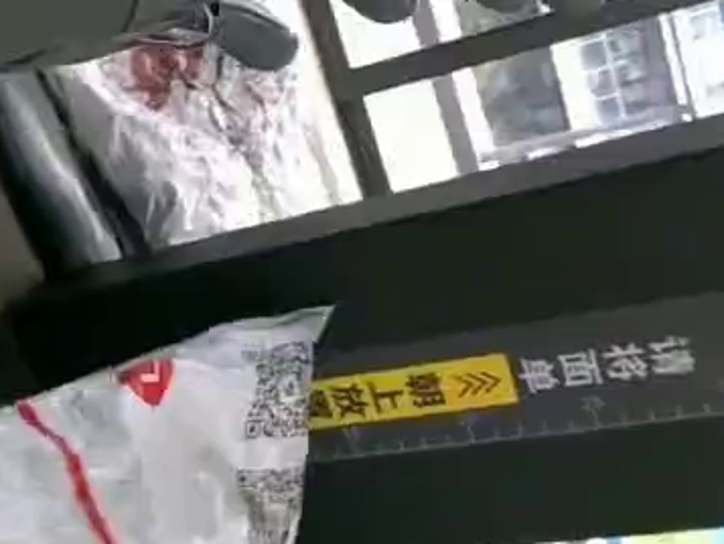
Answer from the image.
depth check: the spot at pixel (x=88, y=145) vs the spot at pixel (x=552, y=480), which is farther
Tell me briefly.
the spot at pixel (x=88, y=145)
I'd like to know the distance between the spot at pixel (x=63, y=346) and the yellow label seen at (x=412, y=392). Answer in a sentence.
The distance is about 14.2 centimetres.
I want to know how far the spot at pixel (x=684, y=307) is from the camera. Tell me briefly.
Around 28.0 centimetres.
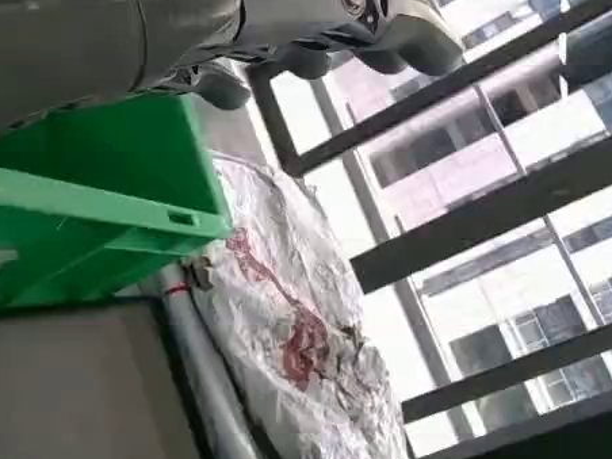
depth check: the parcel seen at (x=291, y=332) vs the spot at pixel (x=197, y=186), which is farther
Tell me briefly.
the parcel seen at (x=291, y=332)
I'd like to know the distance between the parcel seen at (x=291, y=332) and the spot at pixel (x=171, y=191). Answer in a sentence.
The distance is about 13.0 centimetres.
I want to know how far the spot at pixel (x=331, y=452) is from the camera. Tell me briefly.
Around 37.0 centimetres.
